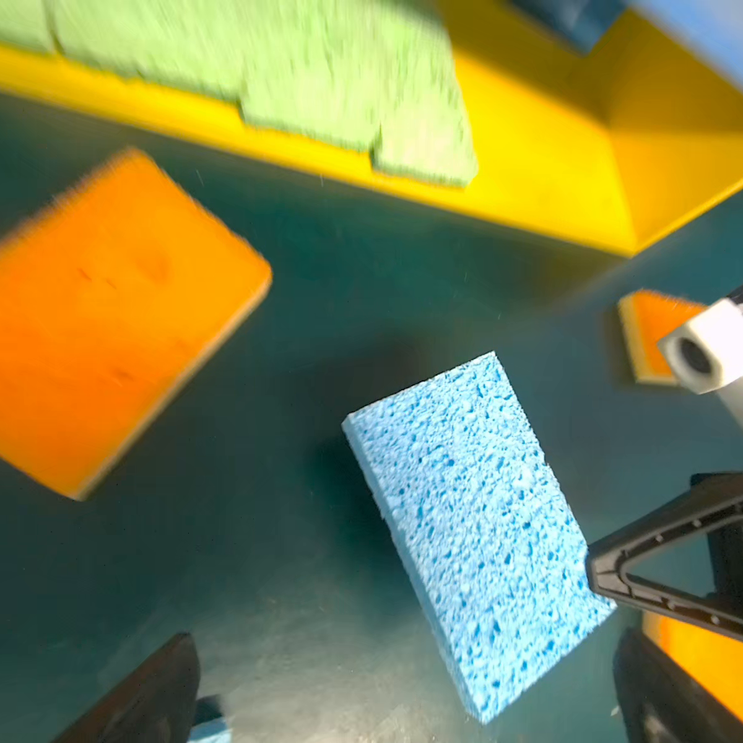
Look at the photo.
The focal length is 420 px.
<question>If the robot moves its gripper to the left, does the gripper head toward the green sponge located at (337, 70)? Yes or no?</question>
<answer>yes</answer>
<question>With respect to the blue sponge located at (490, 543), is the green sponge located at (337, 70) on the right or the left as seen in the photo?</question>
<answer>left</answer>
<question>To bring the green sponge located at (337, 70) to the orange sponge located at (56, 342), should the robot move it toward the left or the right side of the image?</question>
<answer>left</answer>
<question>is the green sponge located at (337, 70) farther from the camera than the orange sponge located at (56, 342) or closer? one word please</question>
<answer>farther</answer>
